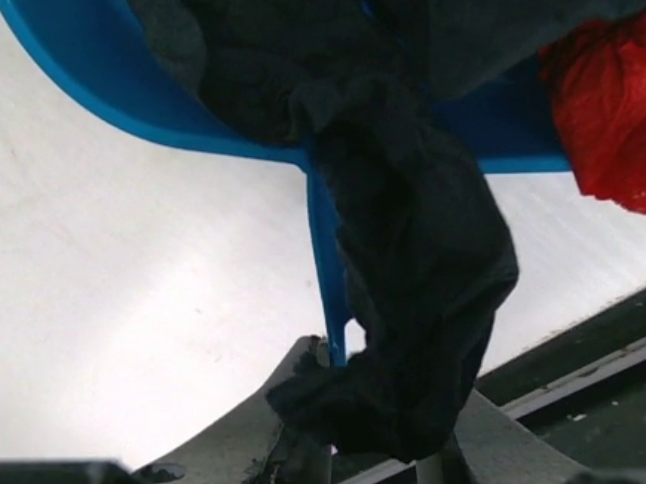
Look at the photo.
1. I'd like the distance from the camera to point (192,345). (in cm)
about 24.1 centimeters
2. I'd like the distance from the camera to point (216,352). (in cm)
about 24.0 centimeters
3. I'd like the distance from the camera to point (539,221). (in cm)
about 16.3 centimeters
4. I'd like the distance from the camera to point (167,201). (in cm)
about 19.7 centimeters
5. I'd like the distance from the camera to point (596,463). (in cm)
about 22.4 centimeters
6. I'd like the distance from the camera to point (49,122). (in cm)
about 19.0 centimeters
